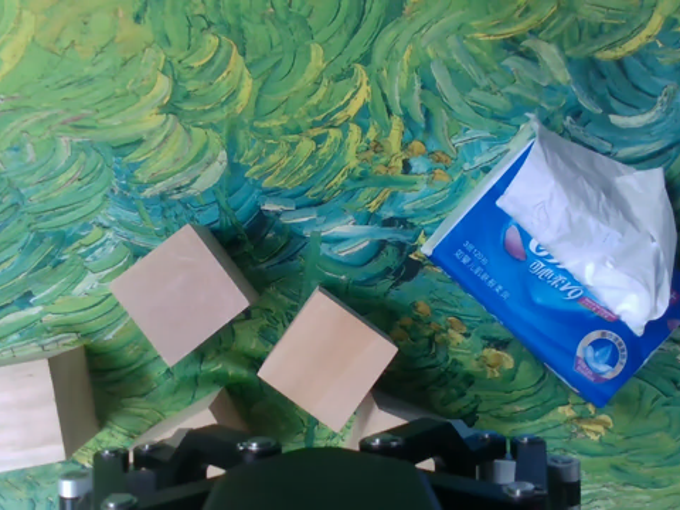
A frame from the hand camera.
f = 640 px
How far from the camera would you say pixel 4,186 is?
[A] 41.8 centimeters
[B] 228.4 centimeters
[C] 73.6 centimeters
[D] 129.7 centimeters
A
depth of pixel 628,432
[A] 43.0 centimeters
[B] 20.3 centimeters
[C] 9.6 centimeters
A
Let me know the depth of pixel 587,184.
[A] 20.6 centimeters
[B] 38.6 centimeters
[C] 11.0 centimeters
B
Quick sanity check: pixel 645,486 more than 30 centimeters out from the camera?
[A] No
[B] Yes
B
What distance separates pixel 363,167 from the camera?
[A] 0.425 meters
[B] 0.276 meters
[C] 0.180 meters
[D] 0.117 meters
A
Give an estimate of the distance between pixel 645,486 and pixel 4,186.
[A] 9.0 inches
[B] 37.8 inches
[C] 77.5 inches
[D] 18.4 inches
D
